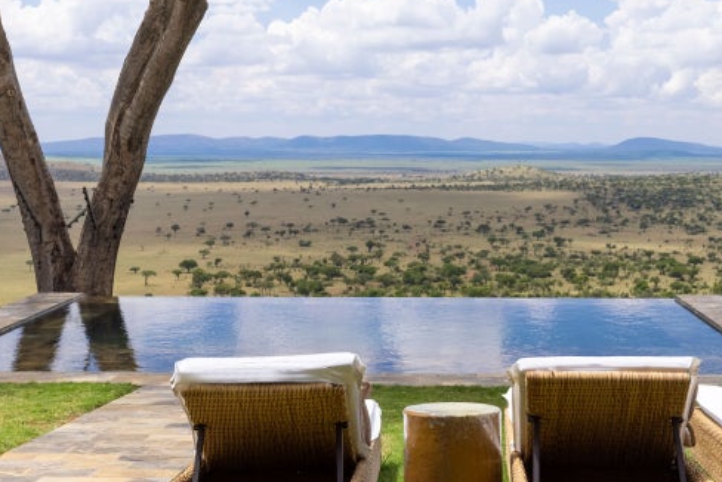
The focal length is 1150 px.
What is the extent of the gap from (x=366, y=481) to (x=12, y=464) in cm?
231

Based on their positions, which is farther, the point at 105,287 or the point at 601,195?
the point at 601,195

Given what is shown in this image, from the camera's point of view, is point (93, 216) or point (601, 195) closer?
point (93, 216)

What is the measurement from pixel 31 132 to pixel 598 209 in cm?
4730

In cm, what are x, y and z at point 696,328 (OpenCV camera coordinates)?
(324, 85, 1096)

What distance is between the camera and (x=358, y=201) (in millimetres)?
67245

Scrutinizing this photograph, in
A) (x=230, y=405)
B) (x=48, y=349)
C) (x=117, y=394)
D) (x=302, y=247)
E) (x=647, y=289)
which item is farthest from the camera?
(x=302, y=247)

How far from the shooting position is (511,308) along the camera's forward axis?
12.2 meters

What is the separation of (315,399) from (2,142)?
10.1 m

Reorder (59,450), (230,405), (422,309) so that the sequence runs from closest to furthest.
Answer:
(230,405), (59,450), (422,309)

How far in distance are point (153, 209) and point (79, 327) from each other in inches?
1989

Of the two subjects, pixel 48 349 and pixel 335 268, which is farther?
pixel 335 268

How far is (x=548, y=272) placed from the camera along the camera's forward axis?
27.0 meters

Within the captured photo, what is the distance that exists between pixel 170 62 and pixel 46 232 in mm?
2669

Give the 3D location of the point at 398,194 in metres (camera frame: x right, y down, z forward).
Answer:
(2.55, -3.14, 76.68)

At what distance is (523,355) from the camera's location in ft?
32.7

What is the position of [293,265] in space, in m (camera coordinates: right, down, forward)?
(-1.75, 0.62, 30.55)

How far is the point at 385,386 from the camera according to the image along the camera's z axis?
28.2 feet

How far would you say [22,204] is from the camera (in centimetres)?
1397

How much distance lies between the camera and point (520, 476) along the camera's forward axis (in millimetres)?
4633

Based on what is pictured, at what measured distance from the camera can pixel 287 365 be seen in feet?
15.0

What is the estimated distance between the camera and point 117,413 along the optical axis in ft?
25.3

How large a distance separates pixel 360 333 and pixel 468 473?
20.5 ft
